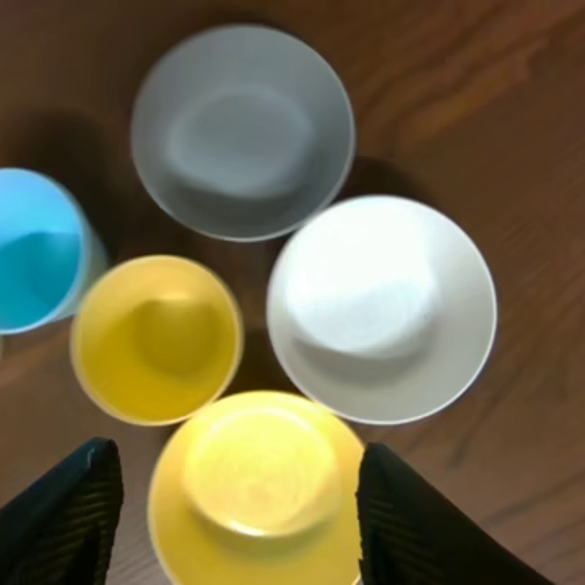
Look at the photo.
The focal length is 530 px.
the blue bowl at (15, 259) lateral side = Left
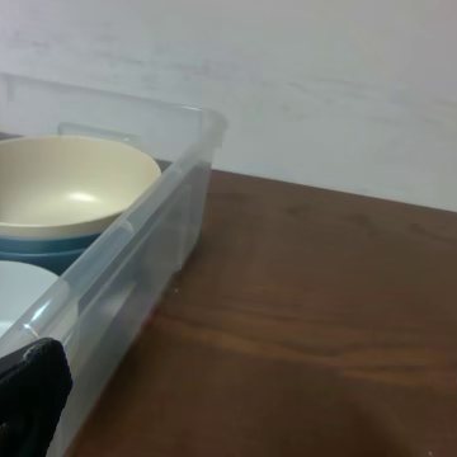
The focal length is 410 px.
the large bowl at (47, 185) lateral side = Left
